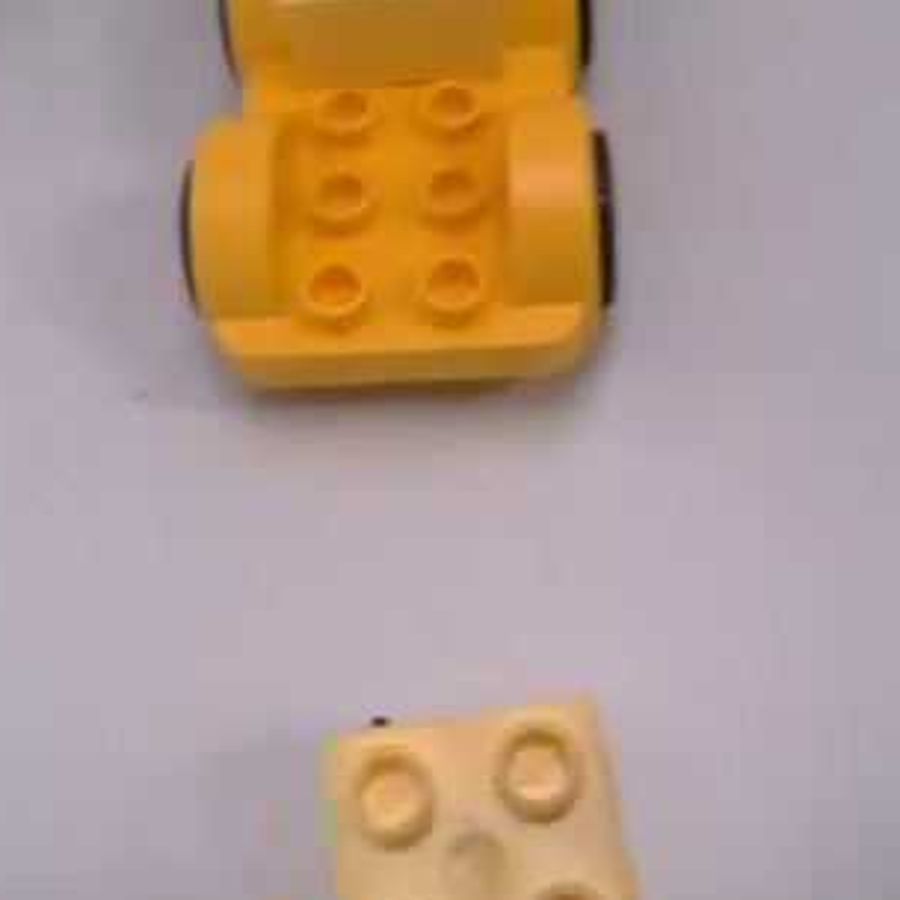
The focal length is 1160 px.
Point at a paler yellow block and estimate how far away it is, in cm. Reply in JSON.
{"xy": [481, 862], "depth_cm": 12.0}
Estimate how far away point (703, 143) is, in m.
0.20
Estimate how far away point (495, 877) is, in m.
0.12
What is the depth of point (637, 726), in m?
0.15
